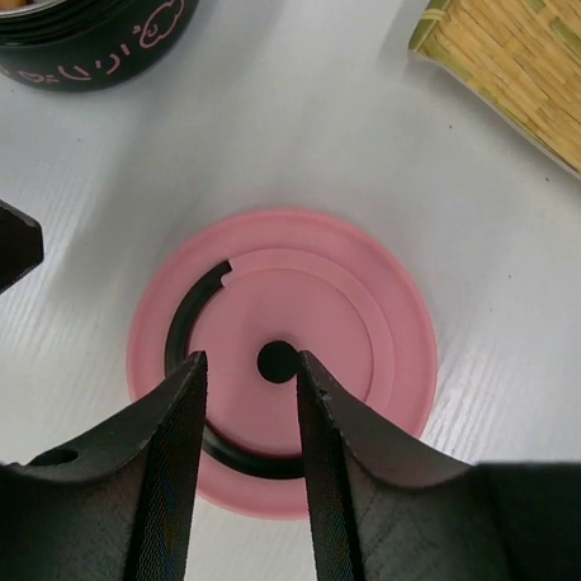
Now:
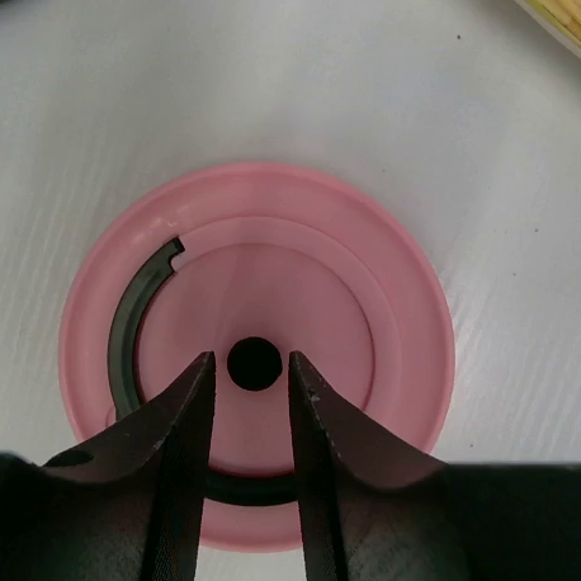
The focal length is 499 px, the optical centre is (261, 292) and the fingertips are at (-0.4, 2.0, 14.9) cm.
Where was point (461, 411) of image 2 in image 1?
[443, 416]
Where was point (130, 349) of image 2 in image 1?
[183, 342]
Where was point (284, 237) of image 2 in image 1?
[309, 266]
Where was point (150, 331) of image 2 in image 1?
[199, 330]
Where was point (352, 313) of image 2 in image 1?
[357, 329]
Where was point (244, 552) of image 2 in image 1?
[263, 519]
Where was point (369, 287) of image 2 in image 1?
[372, 309]
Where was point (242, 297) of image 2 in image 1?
[273, 309]
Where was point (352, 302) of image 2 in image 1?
[357, 320]
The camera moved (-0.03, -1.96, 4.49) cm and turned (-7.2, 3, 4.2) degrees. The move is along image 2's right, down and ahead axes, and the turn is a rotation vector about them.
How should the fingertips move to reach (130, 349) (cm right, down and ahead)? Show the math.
Match in image 1: (183, 342)
Lens distortion: small
Without the rotation = (183, 342) rotated by (7.2, -3, -4.2) degrees = (158, 286)
Shift in y = 286 − 349 = -63 px
Pixels from centre = 286 − 292 = -6 px
Depth = (focal length × move down − pixels from centre × move ahead) ÷ shift = (499 × (-1.96) − (-6) × 4.49) ÷ (-63) = (-978.04 − (-26.94)) ÷ (-63) = -951.1 ÷ (-63) = 15.1 cm
Right of the camera = (x − centre x) × depth ÷ focal length = (130 − 261) × 15.1 ÷ 499 = -4.0 cm
Down from the camera = (y − centre y) × depth ÷ focal length = (349 − 292) × 15.1 ÷ 499 = 1.7 cm
From the fingertips = (right, down, depth) − fingertips = (-4.0, 1.7, 15.1) − (-0.4, 2.0, 14.9) = (-3.6, -0.3, 0.2) cm
Between the fingers? maybe
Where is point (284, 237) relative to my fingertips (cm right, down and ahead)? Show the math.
Match in image 1: (309, 266)
Lens distortion: small
Without the rotation = (309, 266) rotated by (7.2, -3, -4.2) degrees = (279, 200)
Shift in y = 200 − 237 = -37 px
Pixels from centre = 200 − 292 = -92 px
Depth = (focal length × move down − pixels from centre × move ahead) ÷ shift = (499 × (-1.96) − (-92) × 4.49) ÷ (-37) = (-978.04 − (-413.08)) ÷ (-37) = -564.96 ÷ (-37) = 15.3 cm
Right of the camera = (x − centre x) × depth ÷ focal length = (284 − 261) × 15.3 ÷ 499 = 0.7 cm
Down from the camera = (y − centre y) × depth ÷ focal length = (237 − 292) × 15.3 ÷ 499 = -1.7 cm
From the fingertips = (right, down, depth) − fingertips = (0.7, -1.7, 15.3) − (-0.4, 2.0, 14.9) = (1.1, -3.7, 0.4) cm
Between the fingers? no
